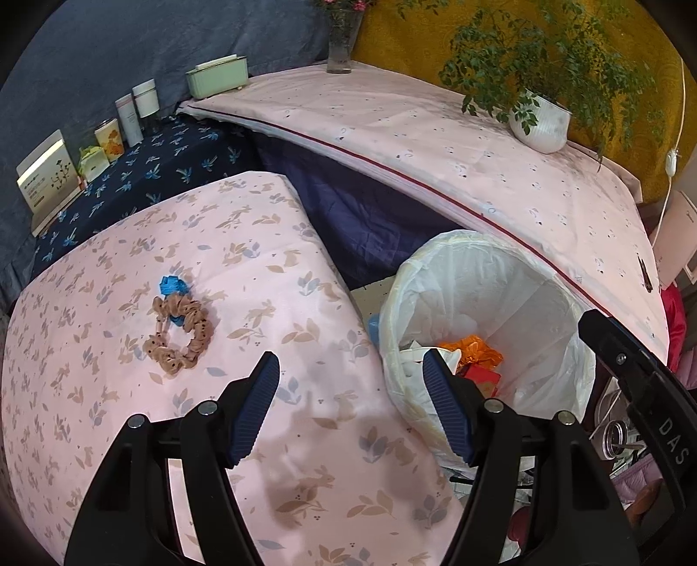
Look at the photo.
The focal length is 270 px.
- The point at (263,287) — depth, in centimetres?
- 25.4 centimetres
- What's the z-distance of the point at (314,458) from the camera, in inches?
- 6.6 inches
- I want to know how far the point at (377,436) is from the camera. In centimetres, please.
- 17.7 centimetres
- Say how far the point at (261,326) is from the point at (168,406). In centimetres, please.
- 11.8 centimetres
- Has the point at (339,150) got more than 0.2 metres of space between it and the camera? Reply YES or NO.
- YES
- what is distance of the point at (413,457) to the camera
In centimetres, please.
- 16.7 centimetres
